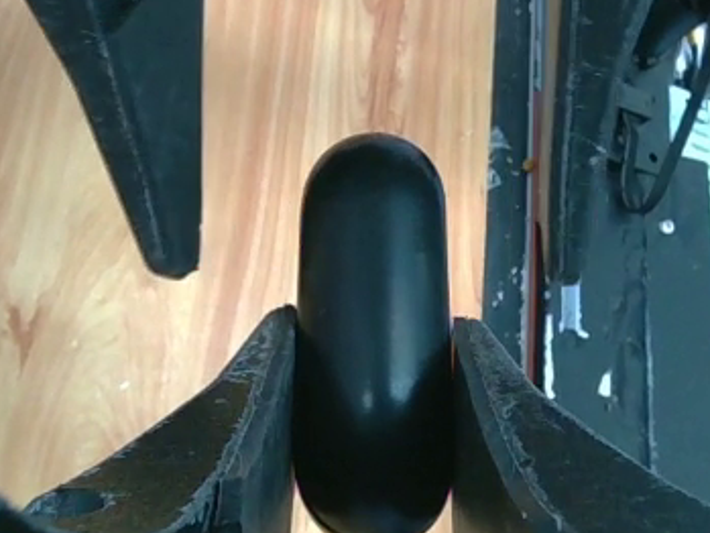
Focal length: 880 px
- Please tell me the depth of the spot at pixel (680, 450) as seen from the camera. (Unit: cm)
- 45.4 centimeters
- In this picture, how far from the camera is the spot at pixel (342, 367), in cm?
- 12.6 centimeters
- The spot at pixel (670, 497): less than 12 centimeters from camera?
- Yep
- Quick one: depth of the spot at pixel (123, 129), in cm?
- 13.7 centimeters
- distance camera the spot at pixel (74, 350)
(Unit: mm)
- 349 millimeters
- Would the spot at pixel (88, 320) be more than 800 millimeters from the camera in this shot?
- Nope
